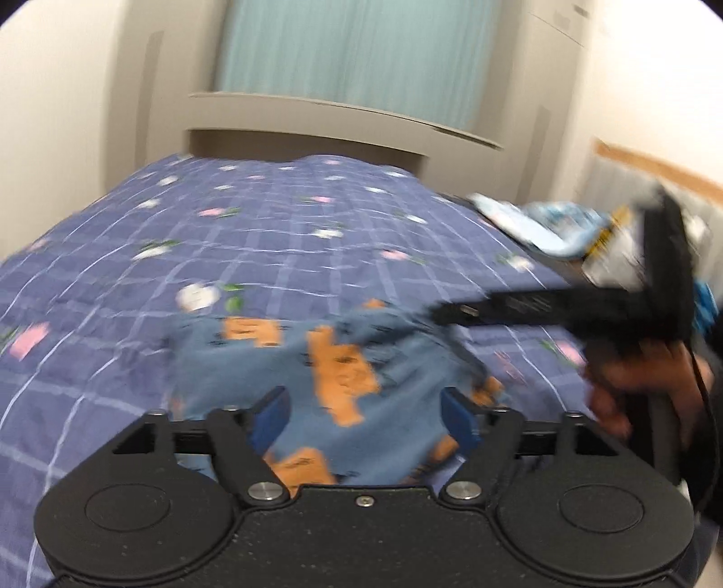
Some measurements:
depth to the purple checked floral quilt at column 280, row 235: 536 millimetres.
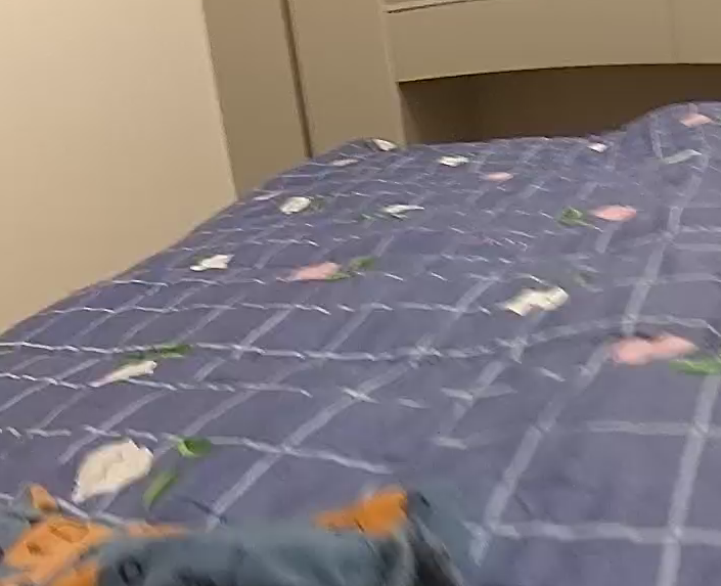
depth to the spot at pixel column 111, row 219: 1840 millimetres.
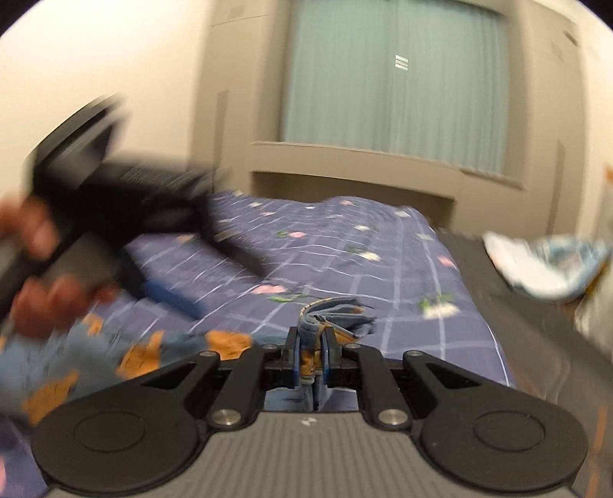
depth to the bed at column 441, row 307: 365 millimetres.
